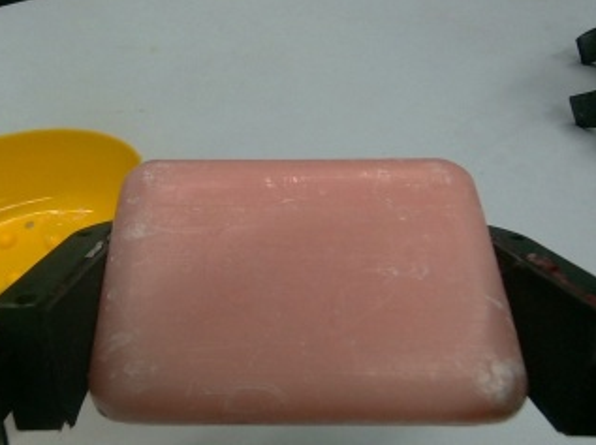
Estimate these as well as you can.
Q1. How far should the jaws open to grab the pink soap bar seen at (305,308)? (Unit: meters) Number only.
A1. 0.048

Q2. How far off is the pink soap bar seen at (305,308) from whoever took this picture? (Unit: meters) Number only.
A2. 0.070

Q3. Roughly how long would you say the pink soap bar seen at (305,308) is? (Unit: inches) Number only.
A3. 2.8

